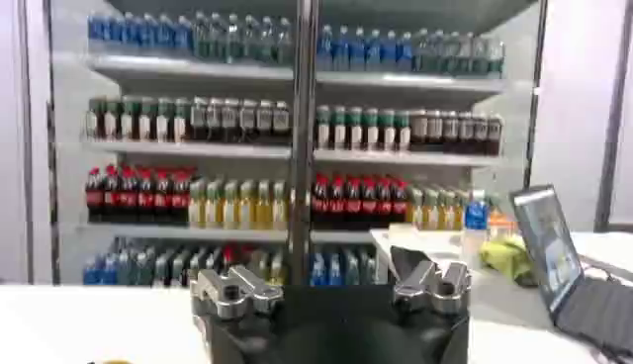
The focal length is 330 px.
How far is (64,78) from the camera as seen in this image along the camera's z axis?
4.111 feet

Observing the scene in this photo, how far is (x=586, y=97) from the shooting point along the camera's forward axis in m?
1.78

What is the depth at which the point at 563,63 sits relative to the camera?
1.71 meters

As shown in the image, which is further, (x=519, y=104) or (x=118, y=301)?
(x=519, y=104)

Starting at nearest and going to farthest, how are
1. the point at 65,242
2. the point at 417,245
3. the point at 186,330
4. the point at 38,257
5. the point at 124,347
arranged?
the point at 124,347, the point at 186,330, the point at 417,245, the point at 65,242, the point at 38,257

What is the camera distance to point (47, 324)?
1.258 ft

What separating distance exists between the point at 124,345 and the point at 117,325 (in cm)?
4.0

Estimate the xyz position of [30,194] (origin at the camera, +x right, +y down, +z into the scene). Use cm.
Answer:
(-178.3, 3.6, 198.8)

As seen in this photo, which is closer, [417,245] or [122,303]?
[122,303]

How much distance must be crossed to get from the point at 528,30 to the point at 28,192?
2850 mm

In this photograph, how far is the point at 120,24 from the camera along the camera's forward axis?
1.01 metres

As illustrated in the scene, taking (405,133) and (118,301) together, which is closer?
(118,301)

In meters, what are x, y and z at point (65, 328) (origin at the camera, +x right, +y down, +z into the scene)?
(-0.299, 0.165, 0.380)

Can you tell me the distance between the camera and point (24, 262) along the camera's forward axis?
1709 mm

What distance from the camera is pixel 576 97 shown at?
1782mm

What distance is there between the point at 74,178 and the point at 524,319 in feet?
5.22

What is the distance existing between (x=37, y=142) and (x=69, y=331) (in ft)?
6.97

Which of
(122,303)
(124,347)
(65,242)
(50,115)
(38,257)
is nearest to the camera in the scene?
(124,347)

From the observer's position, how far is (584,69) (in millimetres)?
1749

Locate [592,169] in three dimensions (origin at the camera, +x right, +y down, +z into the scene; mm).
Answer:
(1553, -107, 1844)

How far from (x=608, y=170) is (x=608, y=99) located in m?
0.39

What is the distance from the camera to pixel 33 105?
1878 millimetres

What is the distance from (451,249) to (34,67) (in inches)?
93.28
